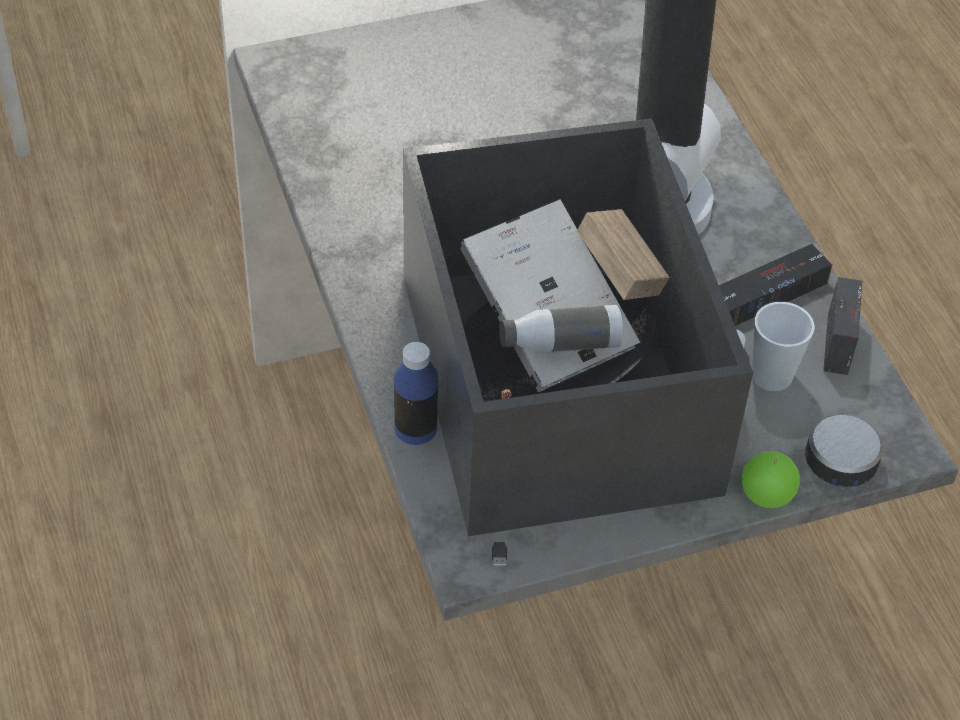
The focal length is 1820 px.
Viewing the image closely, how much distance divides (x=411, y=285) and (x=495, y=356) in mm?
139

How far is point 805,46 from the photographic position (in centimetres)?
366.7

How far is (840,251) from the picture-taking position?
10.820ft

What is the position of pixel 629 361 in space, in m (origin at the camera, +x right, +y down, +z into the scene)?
(0.171, 0.002, 2.088)

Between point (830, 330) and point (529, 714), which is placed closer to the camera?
point (830, 330)

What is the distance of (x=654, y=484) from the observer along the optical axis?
6.663 feet

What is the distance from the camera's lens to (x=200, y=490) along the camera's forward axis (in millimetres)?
2910

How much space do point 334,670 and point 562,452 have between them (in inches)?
35.16

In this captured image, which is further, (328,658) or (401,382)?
(328,658)

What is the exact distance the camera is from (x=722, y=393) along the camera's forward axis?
1928 millimetres

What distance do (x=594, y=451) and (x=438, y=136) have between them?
0.659 meters

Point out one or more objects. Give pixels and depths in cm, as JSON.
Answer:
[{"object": "bottle", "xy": [565, 329], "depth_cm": 201.9}, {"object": "can", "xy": [844, 450], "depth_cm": 208.2}]

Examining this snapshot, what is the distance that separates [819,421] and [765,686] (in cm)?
72.9

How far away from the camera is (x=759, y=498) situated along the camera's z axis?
2.038 m

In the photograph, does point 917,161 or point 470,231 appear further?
point 917,161

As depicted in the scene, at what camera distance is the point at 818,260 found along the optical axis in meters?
2.274

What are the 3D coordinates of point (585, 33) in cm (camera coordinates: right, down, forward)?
(15.1, -46.6, 260.1)

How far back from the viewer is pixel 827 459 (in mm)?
2073
